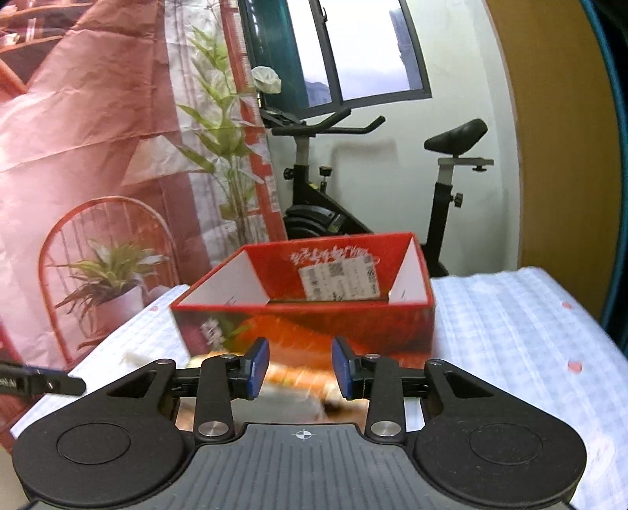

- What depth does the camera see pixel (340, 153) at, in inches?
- 52.4 inches.
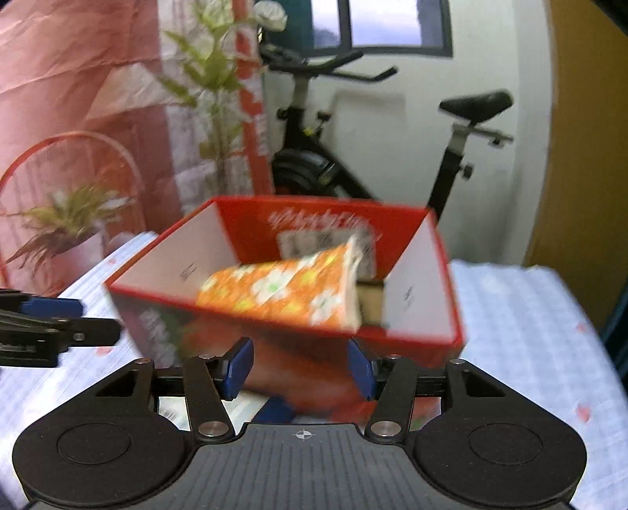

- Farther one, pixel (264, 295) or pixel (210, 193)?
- Pixel (210, 193).
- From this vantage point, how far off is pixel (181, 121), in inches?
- 26.2 inches.
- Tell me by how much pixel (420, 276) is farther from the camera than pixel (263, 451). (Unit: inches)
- 8.8 inches.
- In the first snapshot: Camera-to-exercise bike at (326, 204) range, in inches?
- 46.3 inches.
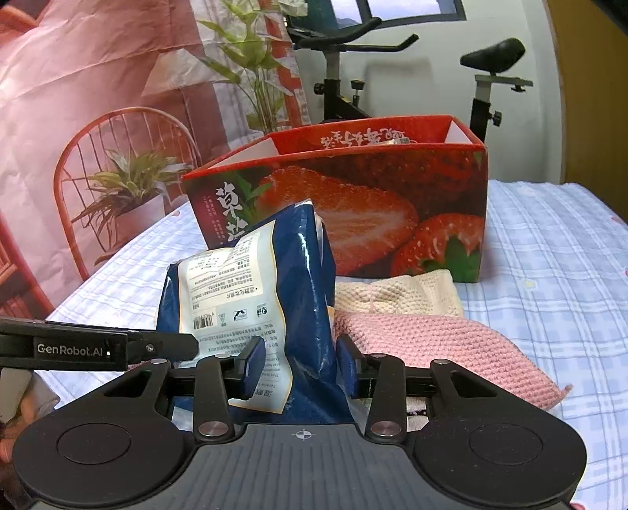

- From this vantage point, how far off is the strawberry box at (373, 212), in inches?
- 9.4 inches.
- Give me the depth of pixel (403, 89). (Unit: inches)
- 41.3 inches.
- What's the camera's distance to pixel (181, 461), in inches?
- 1.8 inches.
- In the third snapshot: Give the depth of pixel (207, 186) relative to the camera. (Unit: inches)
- 11.5 inches.
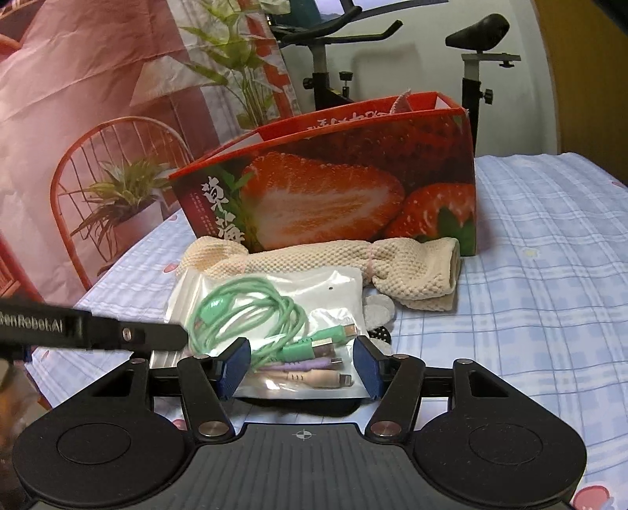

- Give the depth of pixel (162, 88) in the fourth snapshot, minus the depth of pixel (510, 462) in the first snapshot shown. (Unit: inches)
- 22.3 inches.
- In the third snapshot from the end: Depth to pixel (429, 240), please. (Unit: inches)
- 11.4 inches.
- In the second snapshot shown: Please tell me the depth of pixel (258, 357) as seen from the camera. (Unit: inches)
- 8.3 inches.
